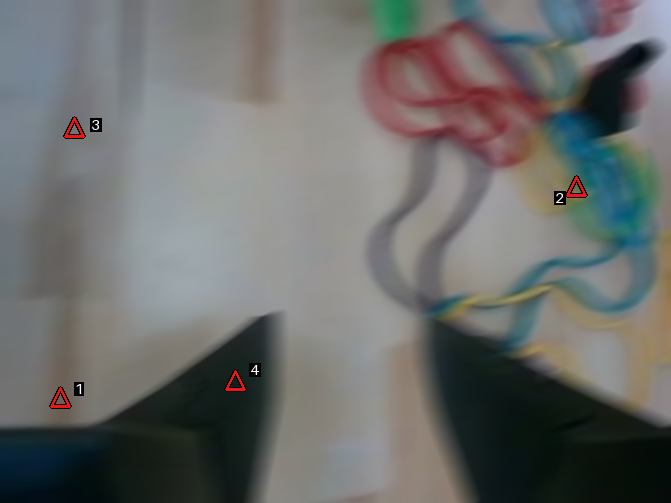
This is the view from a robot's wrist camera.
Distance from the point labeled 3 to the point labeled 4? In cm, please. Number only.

9.1

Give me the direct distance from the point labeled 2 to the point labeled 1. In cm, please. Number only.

22.2

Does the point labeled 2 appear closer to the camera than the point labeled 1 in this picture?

No.

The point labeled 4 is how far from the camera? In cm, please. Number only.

7.0

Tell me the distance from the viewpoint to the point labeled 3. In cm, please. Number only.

11.9

